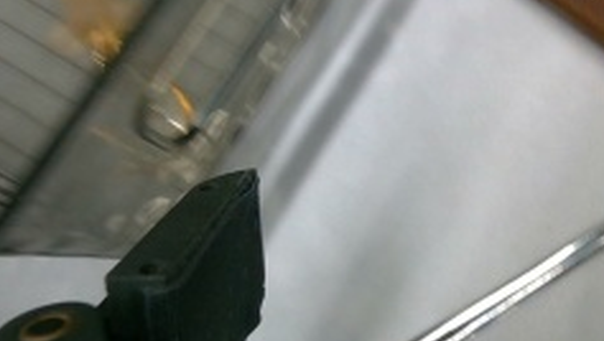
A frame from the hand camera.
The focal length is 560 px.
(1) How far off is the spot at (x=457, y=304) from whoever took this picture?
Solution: The spot at (x=457, y=304) sits about 0.157m away.
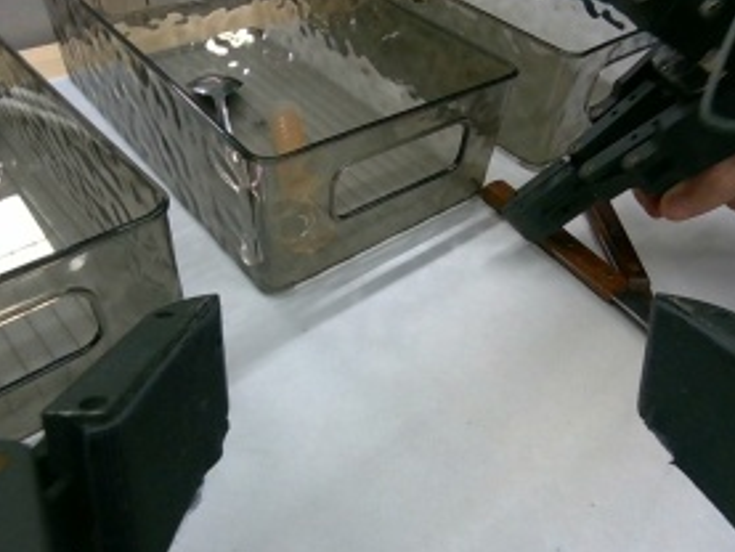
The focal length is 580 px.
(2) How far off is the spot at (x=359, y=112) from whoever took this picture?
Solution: The spot at (x=359, y=112) sits about 0.389m away.
